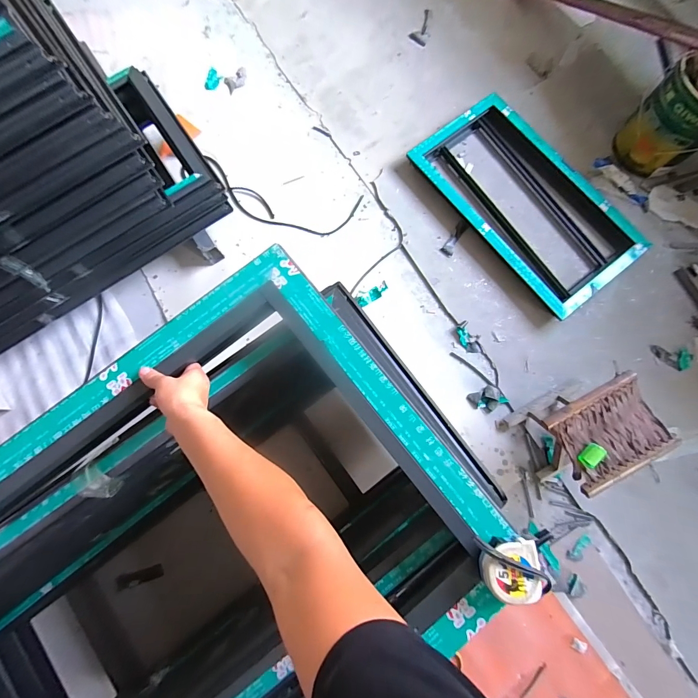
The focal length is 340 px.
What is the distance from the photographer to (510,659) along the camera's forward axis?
1107 millimetres

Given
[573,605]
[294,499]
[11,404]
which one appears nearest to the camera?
[294,499]

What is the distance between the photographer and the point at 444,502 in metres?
0.453

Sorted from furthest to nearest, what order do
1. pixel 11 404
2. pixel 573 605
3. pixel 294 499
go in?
pixel 11 404 > pixel 573 605 > pixel 294 499

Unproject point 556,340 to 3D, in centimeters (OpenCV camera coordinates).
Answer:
(81.3, -3.3, 133.5)

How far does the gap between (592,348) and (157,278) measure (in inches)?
67.87

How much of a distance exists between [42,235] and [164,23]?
1361mm

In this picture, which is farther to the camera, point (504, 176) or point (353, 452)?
point (504, 176)

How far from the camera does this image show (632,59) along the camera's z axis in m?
1.622

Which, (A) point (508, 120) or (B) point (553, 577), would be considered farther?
(A) point (508, 120)

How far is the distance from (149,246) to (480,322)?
49.08 inches

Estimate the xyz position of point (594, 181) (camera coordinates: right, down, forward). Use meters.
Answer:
(1.068, -0.729, 1.480)

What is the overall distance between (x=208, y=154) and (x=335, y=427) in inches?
49.23

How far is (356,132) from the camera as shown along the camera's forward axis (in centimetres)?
147.9

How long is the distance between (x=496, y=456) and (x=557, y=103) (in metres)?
1.597

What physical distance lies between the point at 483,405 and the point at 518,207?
32.99 inches

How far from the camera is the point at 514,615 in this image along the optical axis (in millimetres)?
1122

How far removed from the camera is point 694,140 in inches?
50.05

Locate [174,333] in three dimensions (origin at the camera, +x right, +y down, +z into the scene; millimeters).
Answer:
(-257, -23, 500)

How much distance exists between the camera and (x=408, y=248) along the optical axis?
1375 mm

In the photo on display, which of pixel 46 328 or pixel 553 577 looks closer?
pixel 553 577

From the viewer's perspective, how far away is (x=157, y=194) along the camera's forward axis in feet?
3.399

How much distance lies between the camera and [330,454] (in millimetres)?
1176
